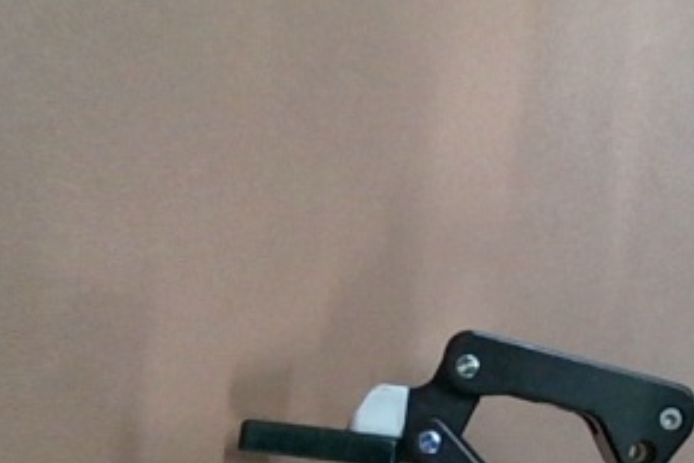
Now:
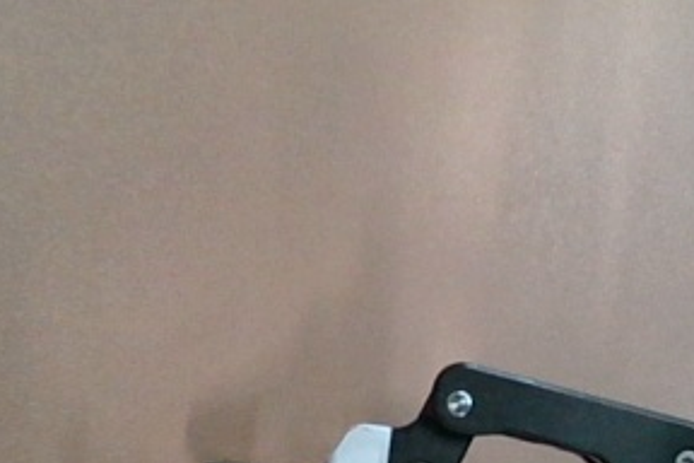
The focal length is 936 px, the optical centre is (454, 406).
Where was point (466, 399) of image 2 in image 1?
[473, 362]
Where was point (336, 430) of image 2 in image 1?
[361, 390]
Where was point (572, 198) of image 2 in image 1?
[581, 180]
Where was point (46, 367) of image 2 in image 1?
[109, 334]
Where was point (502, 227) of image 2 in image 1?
[515, 208]
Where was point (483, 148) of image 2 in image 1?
[497, 135]
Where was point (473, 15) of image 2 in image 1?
[488, 13]
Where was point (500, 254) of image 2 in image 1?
[513, 232]
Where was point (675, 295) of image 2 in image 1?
[682, 270]
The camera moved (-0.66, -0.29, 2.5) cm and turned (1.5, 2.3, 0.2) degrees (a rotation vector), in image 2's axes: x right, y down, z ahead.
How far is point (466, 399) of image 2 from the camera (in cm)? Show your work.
In image 1: (473, 362)
Lens distortion: small
Without the rotation = (473, 362) rotated by (-1.5, -2.3, -0.2) degrees = (435, 387)
Disparity in x = 435 − 466 = -31 px
Pixels from centre = 435 − 454 = -19 px
Depth = (focal length × move right − pixels from centre × move ahead) / disparity = (936 × (-0.66) − (-19) × 2.5) / (-31) = (-617.76 − (-47.5)) / (-31) = -570.26 / (-31) = 18.4 cm
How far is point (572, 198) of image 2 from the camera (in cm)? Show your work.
In image 1: (581, 180)
Lens distortion: small
Without the rotation = (581, 180) rotated by (-1.5, -2.3, -0.2) degrees = (542, 206)
Disparity in x = 542 − 572 = -30 px
Pixels from centre = 542 − 454 = 88 px
Depth = (focal length × move right − pixels from centre × move ahead) / disparity = (936 × (-0.66) − 88 × 2.5) / (-30) = (-617.76 − 220) / (-30) = -837.76 / (-30) = 27.9 cm
